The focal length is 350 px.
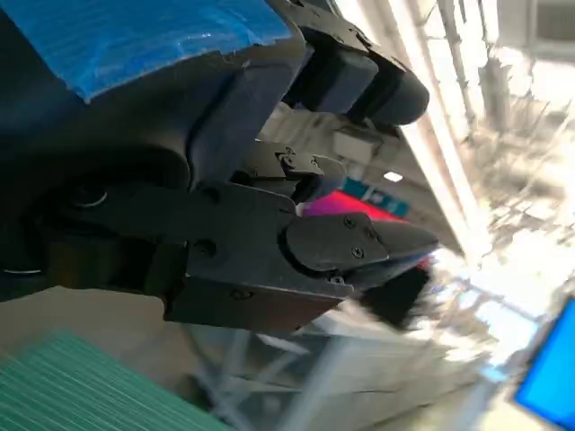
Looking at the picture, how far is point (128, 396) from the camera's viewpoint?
37.7cm

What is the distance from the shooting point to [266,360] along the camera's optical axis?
1241 mm

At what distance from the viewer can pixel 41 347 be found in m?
0.366

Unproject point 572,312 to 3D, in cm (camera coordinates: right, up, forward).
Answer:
(77.1, -25.4, 93.9)

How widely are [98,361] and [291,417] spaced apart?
1190 mm

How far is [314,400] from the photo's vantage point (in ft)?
4.503

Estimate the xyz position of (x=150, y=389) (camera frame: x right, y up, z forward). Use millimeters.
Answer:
(-159, -201, 410)

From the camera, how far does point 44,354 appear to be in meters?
0.360

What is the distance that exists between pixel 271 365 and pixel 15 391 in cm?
104.1

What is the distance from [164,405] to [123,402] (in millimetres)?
52

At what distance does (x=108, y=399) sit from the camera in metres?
0.356

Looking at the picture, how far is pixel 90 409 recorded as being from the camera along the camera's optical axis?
33.0 cm

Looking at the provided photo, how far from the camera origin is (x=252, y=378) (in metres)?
1.220

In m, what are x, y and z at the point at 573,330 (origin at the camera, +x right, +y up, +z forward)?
(0.772, -0.304, 0.938)

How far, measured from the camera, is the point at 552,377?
36.85 inches
